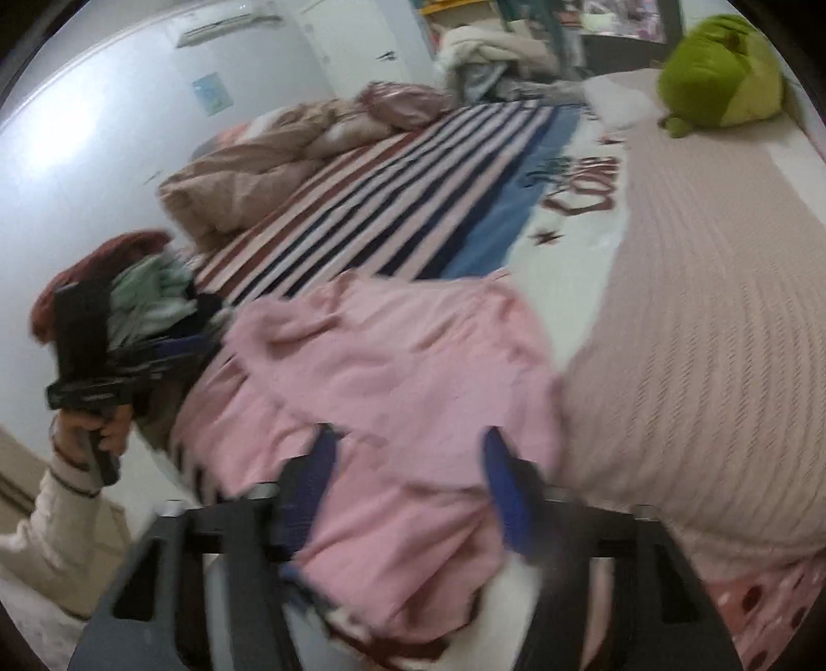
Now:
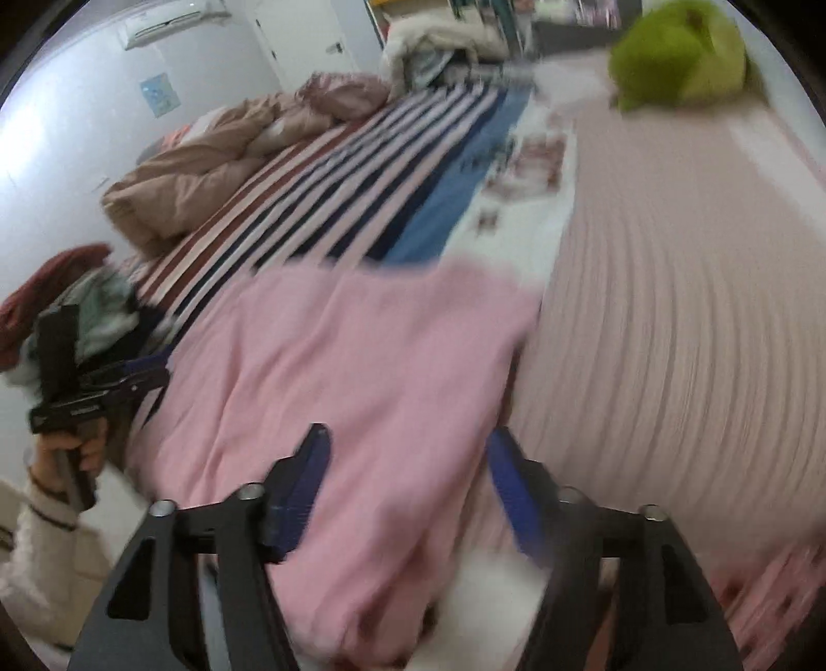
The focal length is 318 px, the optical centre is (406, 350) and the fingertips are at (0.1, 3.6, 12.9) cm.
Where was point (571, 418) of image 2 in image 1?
[618, 423]
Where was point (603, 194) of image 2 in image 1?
[654, 213]
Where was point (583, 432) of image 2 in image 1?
[629, 437]
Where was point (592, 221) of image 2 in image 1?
[647, 240]
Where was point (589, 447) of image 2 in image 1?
[633, 452]
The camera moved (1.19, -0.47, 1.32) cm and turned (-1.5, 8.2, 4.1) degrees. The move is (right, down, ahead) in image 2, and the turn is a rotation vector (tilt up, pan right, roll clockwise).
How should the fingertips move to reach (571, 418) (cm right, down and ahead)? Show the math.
Match in image 1: (618, 423)
Lens distortion: too large to triangulate
Depth ≈ 12.1 cm
Right of the camera ≈ 7.1 cm
Down from the camera ≈ 2.9 cm
From the fingertips = (right, down, depth) - fingertips = (7.1, 2.9, 12.1) - (0.1, 3.6, 12.9) = (7.0, -0.7, -0.8) cm
If I closed now, would that point be between the fingertips? no
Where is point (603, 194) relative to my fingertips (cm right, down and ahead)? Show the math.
Match in image 1: (654, 213)
Lens distortion: too large to triangulate
Depth ≈ 20.9 cm
Right of the camera ≈ 16.9 cm
Down from the camera ≈ -13.4 cm
From the fingertips = (right, down, depth) - fingertips = (16.9, -13.4, 20.9) - (0.1, 3.6, 12.9) = (16.8, -17.0, 8.0) cm
If I closed now, would that point be between the fingertips? no
